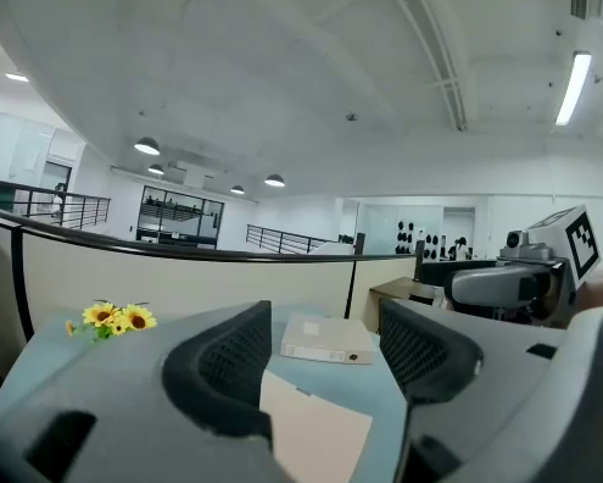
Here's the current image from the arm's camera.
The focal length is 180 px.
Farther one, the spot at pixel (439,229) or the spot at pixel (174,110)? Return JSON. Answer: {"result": "spot at pixel (439,229)"}
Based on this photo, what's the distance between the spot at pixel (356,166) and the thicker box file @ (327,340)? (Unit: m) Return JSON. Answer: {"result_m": 4.15}
